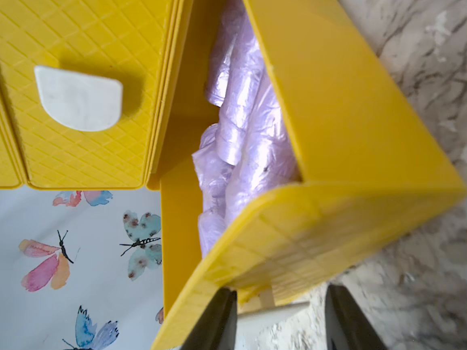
alignment offset from the gripper axis to the purple roll @ (248, 68) (mm; count left and up as positive) = [13, 62]
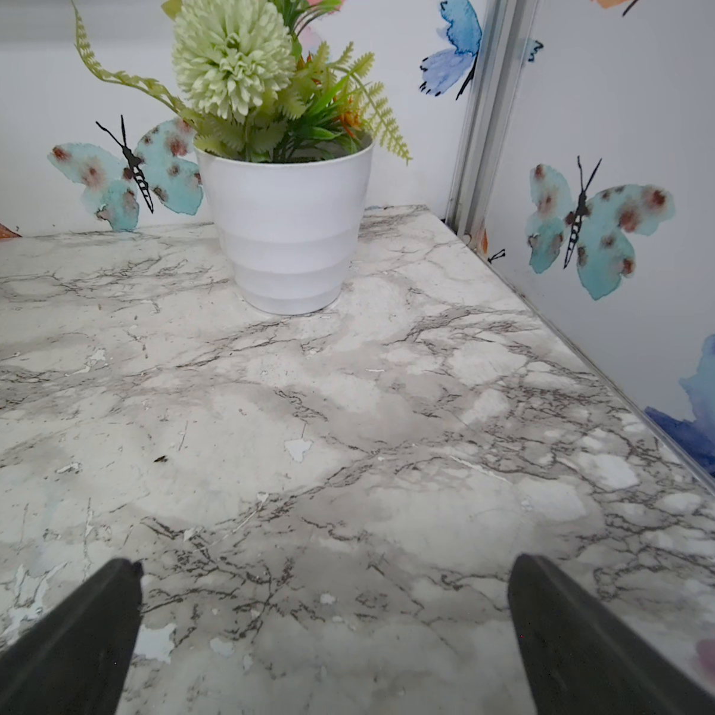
alignment offset from the gripper axis to the white flower pot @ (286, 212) (mm; use signs: + is left and up) = [21, 49]
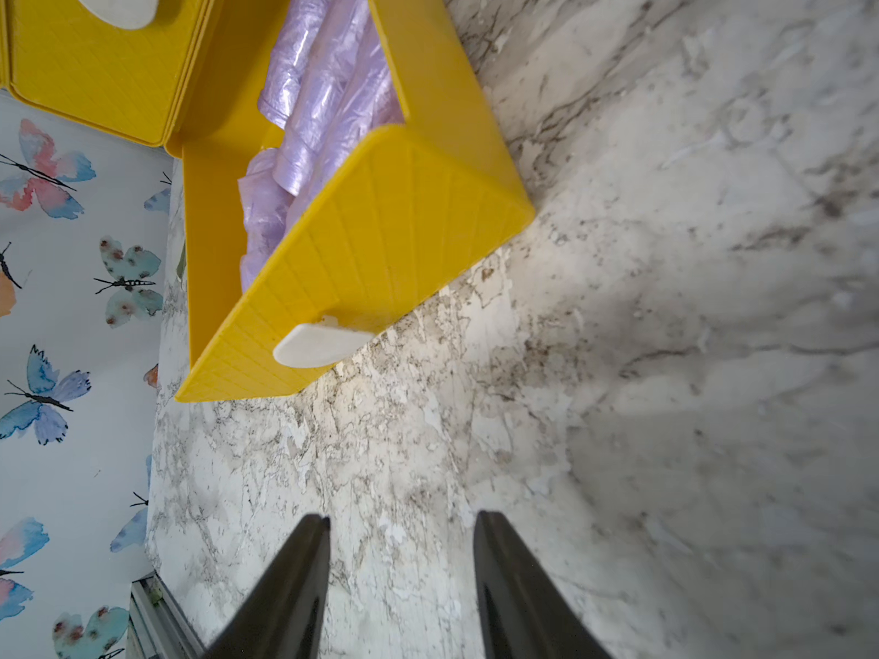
alignment offset from the gripper axis to the purple roll @ (284, 49) (mm; count left and up as positive) = [58, 123]
